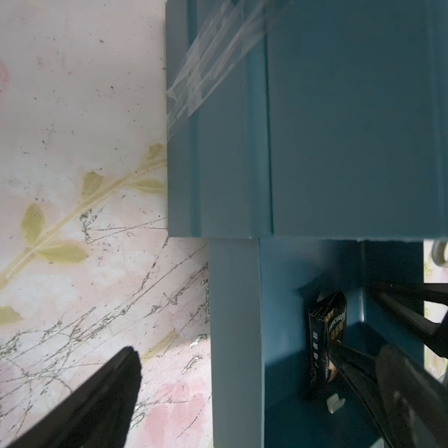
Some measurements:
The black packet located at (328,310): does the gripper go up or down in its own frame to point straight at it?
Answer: Down.
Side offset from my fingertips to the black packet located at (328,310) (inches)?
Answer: 2.3 inches to the right.
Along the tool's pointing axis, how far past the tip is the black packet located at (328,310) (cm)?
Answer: About 9.3 centimetres.
